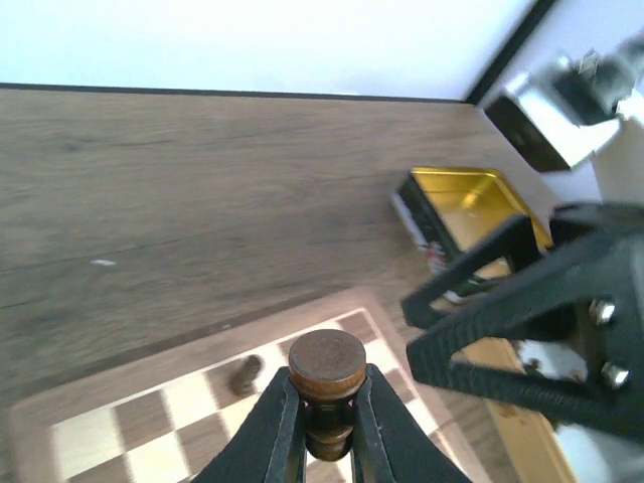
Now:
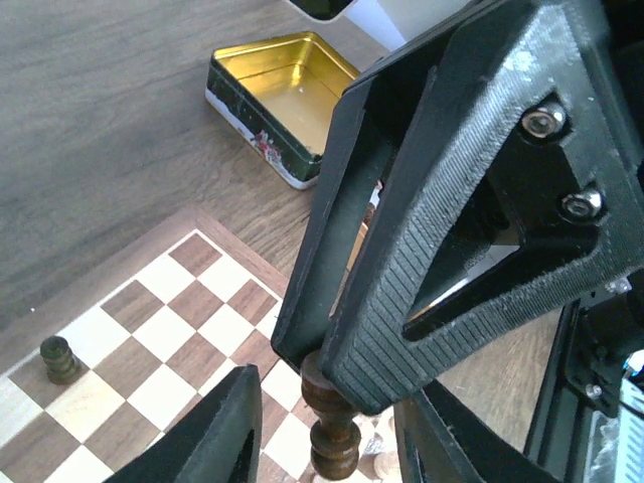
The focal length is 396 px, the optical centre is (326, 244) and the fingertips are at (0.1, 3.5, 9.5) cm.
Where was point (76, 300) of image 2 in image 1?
[263, 331]
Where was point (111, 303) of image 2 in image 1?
[286, 344]
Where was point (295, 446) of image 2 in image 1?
out of view
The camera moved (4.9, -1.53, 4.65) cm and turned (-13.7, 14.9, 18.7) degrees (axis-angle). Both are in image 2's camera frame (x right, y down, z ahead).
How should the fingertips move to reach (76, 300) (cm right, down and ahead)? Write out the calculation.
In image 1: (263, 331)
Lens distortion: small
Without the rotation = (263, 331) rotated by (13.7, -14.9, -18.7) degrees = (173, 272)
Disparity in x = 173 - 76 = 97 px
Pixels from centre = 173 - 326 = -153 px
Depth = (focal length × move right - pixels from centre × move ahead) / disparity = (396 × 4.9 - (-153) × 4.65) / 97 = (1940.4 - (-711.45)) / 97 = 2651.85 / 97 = 27.3 cm
Right of the camera ≈ -17.4 cm
Down from the camera ≈ 3.9 cm
From the fingertips = (right, down, depth) - fingertips = (-17.4, 3.9, 27.3) - (0.1, 3.5, 9.5) = (-17.5, 0.4, 17.8) cm
Between the fingers? no
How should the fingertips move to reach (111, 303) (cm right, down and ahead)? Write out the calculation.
In image 1: (286, 344)
Lens distortion: small
Without the rotation = (286, 344) rotated by (13.7, -14.9, -18.7) degrees = (202, 276)
Disparity in x = 202 - 111 = 91 px
Pixels from centre = 202 - 326 = -124 px
Depth = (focal length × move right - pixels from centre × move ahead) / disparity = (396 × 4.9 - (-124) × 4.65) / 91 = (1940.4 - (-576.6)) / 91 = 2517 / 91 = 27.7 cm
Right of the camera ≈ -15.2 cm
Down from the camera ≈ 4.1 cm
From the fingertips = (right, down, depth) - fingertips = (-15.2, 4.1, 27.7) - (0.1, 3.5, 9.5) = (-15.3, 0.6, 18.2) cm
Between the fingers? no
